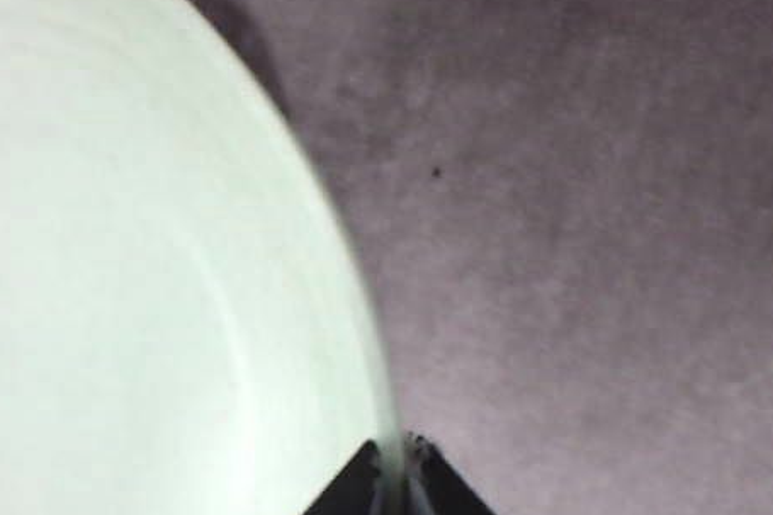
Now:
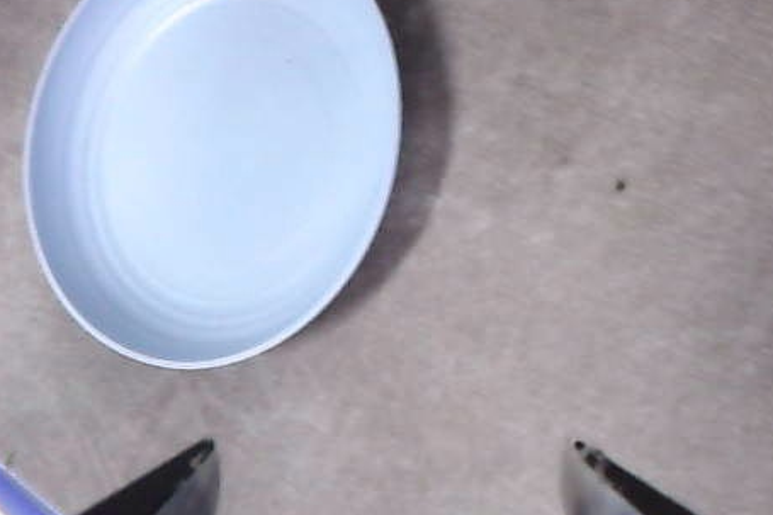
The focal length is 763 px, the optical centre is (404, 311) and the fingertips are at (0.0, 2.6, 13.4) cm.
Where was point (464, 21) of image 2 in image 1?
[290, 40]
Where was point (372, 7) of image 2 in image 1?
[210, 37]
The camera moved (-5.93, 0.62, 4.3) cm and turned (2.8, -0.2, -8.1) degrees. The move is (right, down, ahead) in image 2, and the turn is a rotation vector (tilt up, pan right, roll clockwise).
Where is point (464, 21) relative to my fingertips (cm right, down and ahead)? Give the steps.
In image 1: (290, 40)
Lens distortion: small
With the camera's turn undone = (290, 40) rotated by (-2.8, 0.2, 8.1) degrees = (331, 68)
Shift in x = 331 − 464 = -133 px
Pixels from centre = 331 − 404 = -73 px
Depth = (focal length × move right − pixels from centre × move ahead) / shift = (763 × (-5.93) − (-73) × 4.3) / (-133) = (-4524.59 − (-313.9)) / (-133) = -4210.69 / (-133) = 31.7 cm
Right of the camera = (x − centre x) × depth / focal length = (464 − 404) × 31.7 / 763 = 2.5 cm
Down from the camera = (y − centre y) × depth / focal length = (21 − 311) × 31.7 / 763 = -12.0 cm
From the fingertips = (right, down, depth) − fingertips = (2.5, -12.0, 31.7) − (0.0, 2.6, 13.4) = (2.5, -14.6, 18.3) cm
Would closing now pinch that exact spot? no
